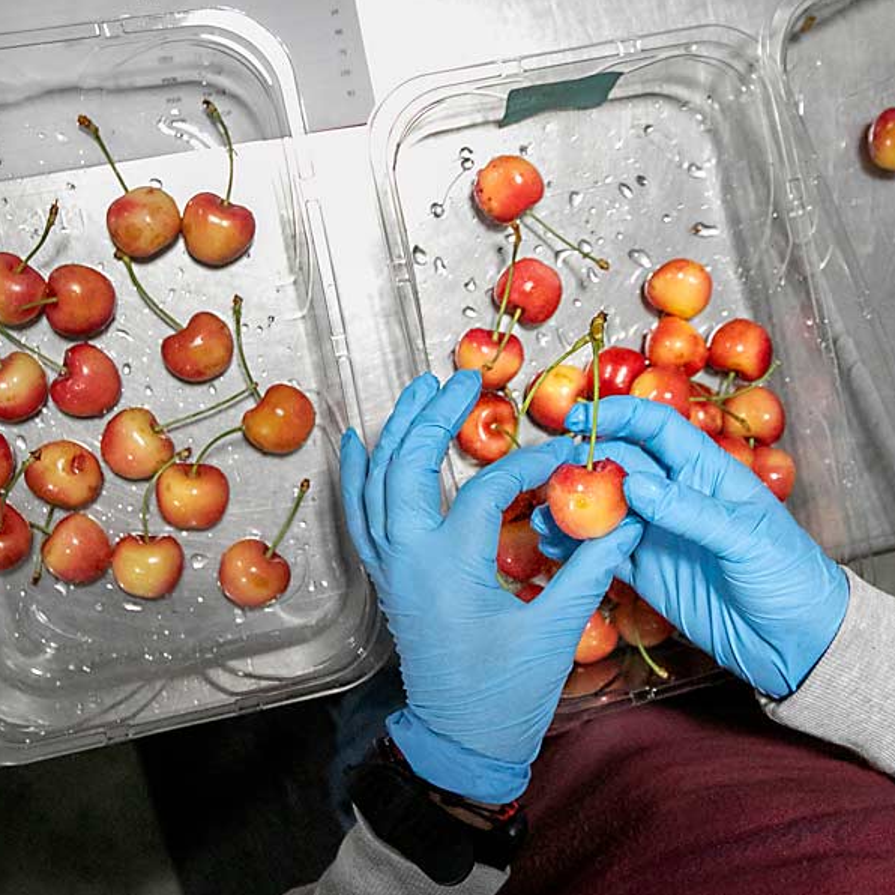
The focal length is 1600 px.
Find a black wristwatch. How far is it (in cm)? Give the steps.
Pixel: (434, 820)
Endpoints: (355, 778), (514, 859)
Span in pixels = √((514 - 355)² + (859 - 778)²) = 178 px
Physical span ≈ 6.3 cm
Distance = focal length × physical span / span in pixels = 1600 × 6.3 / 178 = 56.6 cm
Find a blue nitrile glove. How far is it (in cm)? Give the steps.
Pixel: (460, 593)
Endpoints: (422, 379), (509, 799)
Span in pixels = √((509 - 422)² + (799 - 379)²) = 429 px
Physical span ≈ 15.9 cm
Distance = focal length × physical span / span in pixels = 1600 × 15.9 / 429 = 59.3 cm
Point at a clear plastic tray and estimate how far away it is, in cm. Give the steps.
Pixel: (638, 206)
Endpoints: (487, 68), (852, 547)
Span in pixels = √((852 - 487)² + (547 - 68)²) = 602 px
Physical span ≈ 26.2 cm
Distance = focal length × physical span / span in pixels = 1600 × 26.2 / 602 = 69.6 cm
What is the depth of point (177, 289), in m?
0.667
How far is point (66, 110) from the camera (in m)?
0.660
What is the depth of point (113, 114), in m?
0.665
